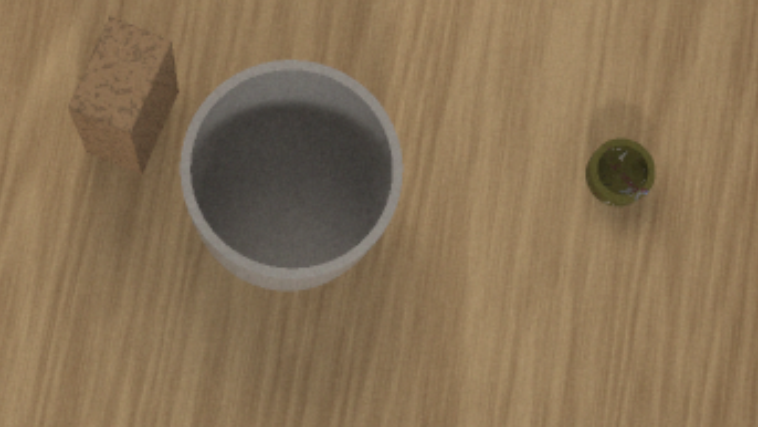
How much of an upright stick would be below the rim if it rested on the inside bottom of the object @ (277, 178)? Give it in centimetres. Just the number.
6.7
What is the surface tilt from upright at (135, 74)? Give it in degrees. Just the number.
90
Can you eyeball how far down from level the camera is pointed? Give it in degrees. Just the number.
79
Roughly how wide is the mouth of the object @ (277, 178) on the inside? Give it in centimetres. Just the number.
8.7
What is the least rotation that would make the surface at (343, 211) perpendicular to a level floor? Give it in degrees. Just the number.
90
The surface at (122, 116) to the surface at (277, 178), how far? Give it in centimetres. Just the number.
11.2
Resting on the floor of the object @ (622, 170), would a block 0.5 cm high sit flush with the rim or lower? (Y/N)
Y.
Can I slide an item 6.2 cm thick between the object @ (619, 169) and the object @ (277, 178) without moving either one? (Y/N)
Y.
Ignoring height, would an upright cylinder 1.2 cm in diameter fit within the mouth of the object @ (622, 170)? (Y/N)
Y.
